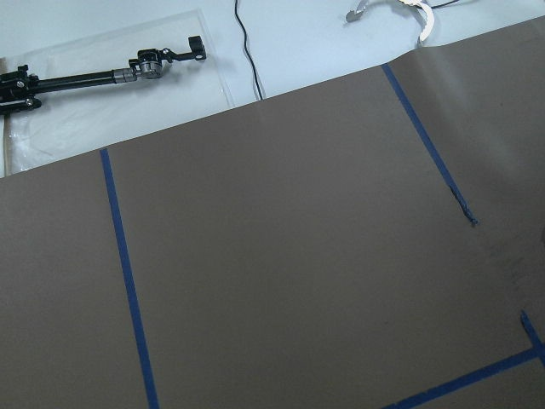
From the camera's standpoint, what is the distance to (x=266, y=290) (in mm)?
445

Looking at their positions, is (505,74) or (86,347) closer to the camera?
(86,347)

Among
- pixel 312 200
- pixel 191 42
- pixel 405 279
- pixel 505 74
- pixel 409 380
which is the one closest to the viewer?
pixel 409 380

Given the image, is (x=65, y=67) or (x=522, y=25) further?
(x=65, y=67)

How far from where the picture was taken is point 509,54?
1.825 ft

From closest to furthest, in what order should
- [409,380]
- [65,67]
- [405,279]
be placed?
1. [409,380]
2. [405,279]
3. [65,67]

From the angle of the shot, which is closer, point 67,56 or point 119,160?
point 119,160

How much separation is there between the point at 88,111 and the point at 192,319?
417 mm

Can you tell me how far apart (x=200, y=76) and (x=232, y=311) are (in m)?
0.420

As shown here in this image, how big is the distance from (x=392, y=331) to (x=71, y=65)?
0.666m

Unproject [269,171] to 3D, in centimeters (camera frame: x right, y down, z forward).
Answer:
(-0.4, -4.4, 49.8)

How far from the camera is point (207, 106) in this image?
0.652 metres

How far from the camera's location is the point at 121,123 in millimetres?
643

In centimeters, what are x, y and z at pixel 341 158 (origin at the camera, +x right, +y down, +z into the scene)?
(8.7, -6.2, 50.3)

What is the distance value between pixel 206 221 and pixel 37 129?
0.375 metres

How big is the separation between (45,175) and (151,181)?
0.136 m

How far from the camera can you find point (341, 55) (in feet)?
2.255

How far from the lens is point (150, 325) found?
1.424 ft

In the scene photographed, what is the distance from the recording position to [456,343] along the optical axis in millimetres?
422

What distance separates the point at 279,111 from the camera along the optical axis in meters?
0.529

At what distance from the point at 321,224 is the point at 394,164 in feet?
0.405

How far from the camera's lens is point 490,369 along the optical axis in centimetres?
41.3

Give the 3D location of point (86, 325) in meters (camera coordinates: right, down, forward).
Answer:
(-0.205, 0.130, 0.435)
